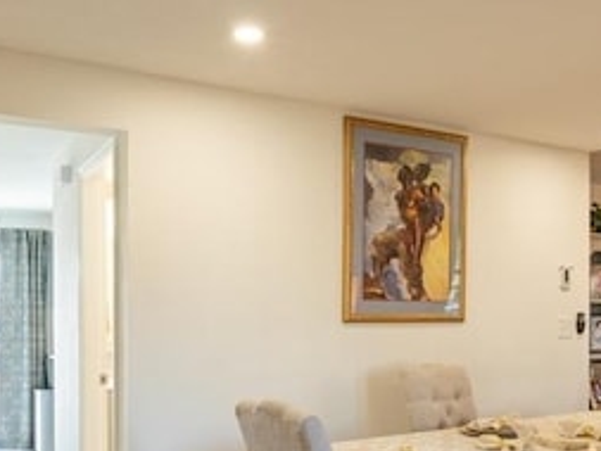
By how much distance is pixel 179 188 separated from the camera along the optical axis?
10.9 ft

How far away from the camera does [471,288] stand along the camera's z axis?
4.15 metres

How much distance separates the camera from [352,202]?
3.78 metres

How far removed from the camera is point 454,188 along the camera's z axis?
163 inches

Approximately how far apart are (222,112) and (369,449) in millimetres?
1731

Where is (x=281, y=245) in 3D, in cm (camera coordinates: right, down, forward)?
(-9, 11, 355)

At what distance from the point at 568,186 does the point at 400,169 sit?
139cm

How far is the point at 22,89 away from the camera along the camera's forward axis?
3.05 meters

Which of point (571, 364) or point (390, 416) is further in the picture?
point (571, 364)

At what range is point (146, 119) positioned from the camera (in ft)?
10.7

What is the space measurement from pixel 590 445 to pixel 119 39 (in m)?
2.36

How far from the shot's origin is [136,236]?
319cm

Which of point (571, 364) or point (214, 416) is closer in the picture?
point (214, 416)

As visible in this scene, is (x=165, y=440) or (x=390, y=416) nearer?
(x=165, y=440)

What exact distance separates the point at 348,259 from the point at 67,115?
1495 mm

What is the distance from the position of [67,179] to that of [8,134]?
404mm

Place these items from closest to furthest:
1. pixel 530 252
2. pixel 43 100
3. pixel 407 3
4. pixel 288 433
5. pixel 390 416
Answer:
pixel 288 433 → pixel 407 3 → pixel 43 100 → pixel 390 416 → pixel 530 252

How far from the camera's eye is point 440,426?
3.29m

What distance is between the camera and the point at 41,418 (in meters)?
6.50

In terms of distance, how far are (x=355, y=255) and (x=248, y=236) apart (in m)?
0.61

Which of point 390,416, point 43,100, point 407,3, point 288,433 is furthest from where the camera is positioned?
point 390,416

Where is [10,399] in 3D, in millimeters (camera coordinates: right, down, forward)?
(-2784, 1704, 6911)

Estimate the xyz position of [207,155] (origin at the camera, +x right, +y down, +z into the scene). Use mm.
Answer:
(-420, -307, 3408)
